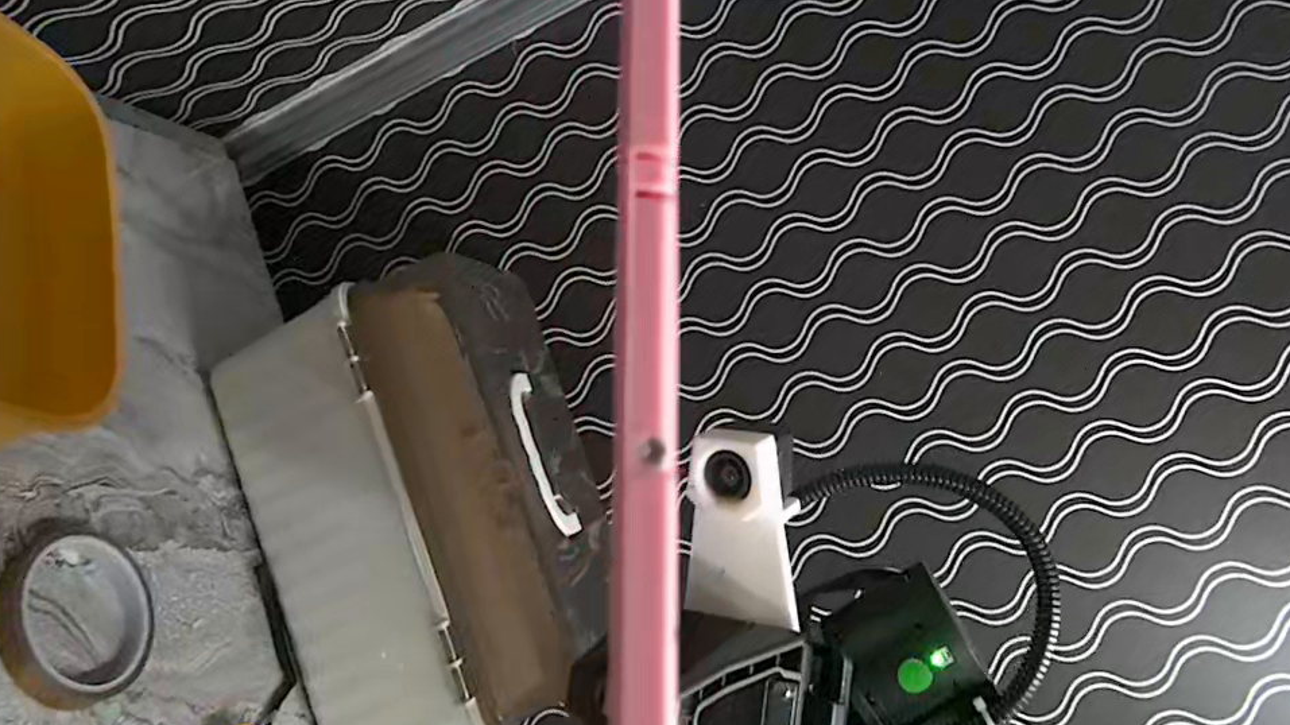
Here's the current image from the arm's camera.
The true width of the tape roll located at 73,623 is 88 millimetres.
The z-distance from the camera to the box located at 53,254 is 524 millimetres.
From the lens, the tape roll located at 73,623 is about 481 millimetres away.
